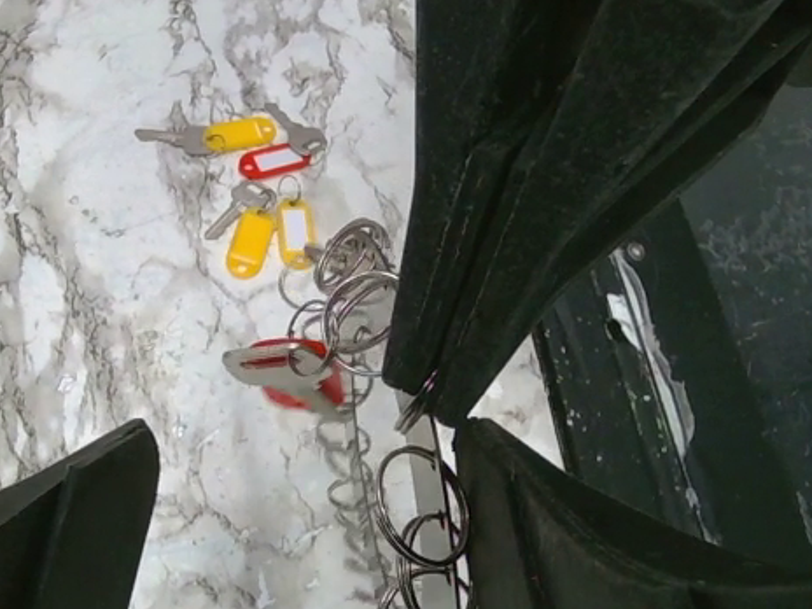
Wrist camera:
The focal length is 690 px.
Input: If only the right half of the picture were kept, would the yellow-tagged key near (252, 235) be cropped out?
Output: Yes.
Input: Does dragging the red-tagged key near (275, 160) rightward take it away from the middle of the image?
Output: No.
